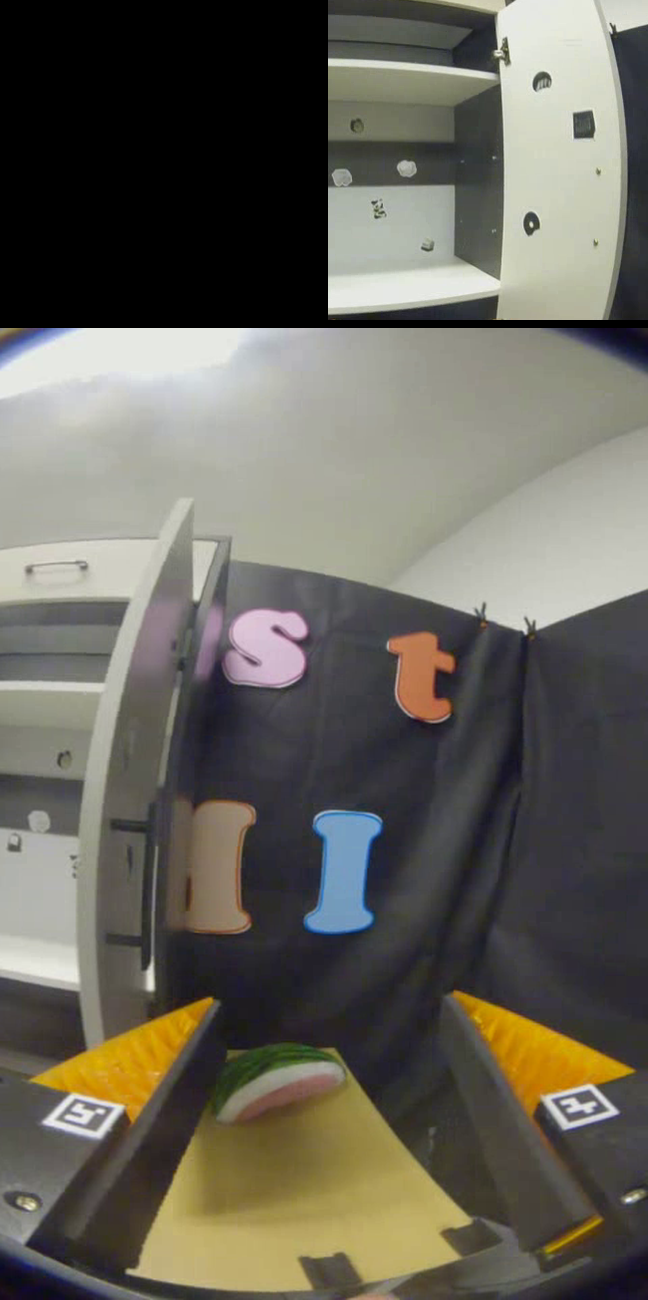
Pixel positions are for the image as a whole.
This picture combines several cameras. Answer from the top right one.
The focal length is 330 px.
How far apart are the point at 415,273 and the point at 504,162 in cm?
32.2

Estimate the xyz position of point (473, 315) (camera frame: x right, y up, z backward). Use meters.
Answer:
(-0.018, -0.402, -0.654)

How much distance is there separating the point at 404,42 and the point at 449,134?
0.954ft

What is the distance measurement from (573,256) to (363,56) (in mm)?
677

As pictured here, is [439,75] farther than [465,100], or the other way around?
[465,100]

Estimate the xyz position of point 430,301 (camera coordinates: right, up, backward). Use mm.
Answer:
(-87, -267, -477)

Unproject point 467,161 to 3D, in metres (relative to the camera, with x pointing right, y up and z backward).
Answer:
(-0.045, -0.002, -0.721)

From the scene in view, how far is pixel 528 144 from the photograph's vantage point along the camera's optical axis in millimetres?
500

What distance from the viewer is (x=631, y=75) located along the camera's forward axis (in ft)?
3.682

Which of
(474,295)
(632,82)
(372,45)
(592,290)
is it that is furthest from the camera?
(632,82)

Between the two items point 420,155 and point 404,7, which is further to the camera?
point 420,155

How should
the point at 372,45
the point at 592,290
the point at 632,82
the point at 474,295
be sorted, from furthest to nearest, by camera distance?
1. the point at 632,82
2. the point at 372,45
3. the point at 474,295
4. the point at 592,290

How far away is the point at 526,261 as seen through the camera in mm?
479

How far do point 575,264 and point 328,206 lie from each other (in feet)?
1.748

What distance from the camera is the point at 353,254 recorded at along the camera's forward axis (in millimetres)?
650

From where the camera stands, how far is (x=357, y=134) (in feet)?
2.252

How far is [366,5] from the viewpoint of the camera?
50.0 centimetres

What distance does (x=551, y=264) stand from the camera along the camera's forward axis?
0.427 m

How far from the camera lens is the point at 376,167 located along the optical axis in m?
0.698

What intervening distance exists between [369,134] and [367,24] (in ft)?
0.952

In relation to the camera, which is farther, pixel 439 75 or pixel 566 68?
pixel 439 75

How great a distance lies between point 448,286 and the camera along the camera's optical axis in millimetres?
544

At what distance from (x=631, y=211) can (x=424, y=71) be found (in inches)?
35.70
